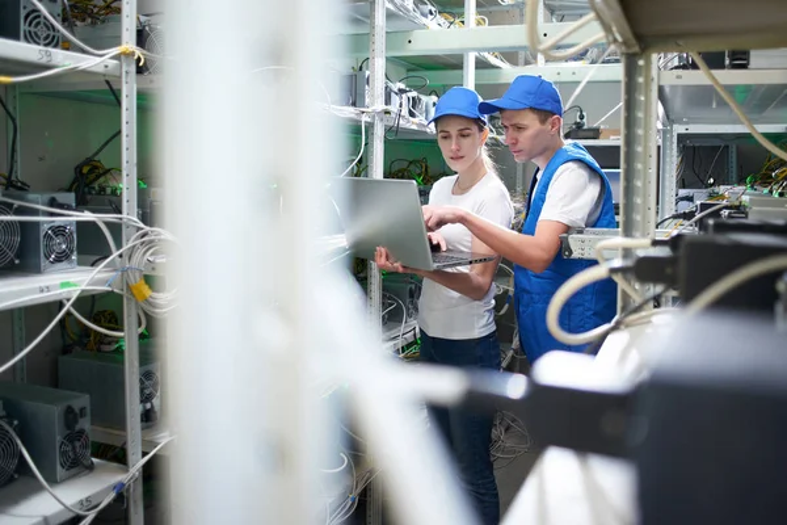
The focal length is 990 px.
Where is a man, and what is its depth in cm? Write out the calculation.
Location: (547, 217)
Edges: (529, 75), (560, 348)
Size in the image = √((560 - 529)² + (348 - 75)²) = 275 px
Physical size ≈ 82.5 cm
Depth = focal length · physical size / size in the image = 990 · 82.5 / 275 = 297.0 cm
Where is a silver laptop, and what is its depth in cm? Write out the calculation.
Location: (391, 223)
Edges: (331, 185), (484, 261)
Size in the image = √((484 - 331)² + (261 - 185)²) = 171 px
Physical size ≈ 49.1 cm
Depth = focal length · physical size / size in the image = 990 · 49.1 / 171 = 284.3 cm
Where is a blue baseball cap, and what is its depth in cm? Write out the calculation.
Location: (526, 96)
Edges: (479, 104), (559, 93)
Size in the image = √((559 - 479)² + (104 - 93)²) = 81 px
Physical size ≈ 24.8 cm
Depth = focal length · physical size / size in the image = 990 · 24.8 / 81 = 303.1 cm
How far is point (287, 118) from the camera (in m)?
1.42
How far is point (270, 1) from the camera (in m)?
1.41
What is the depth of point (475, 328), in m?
3.10
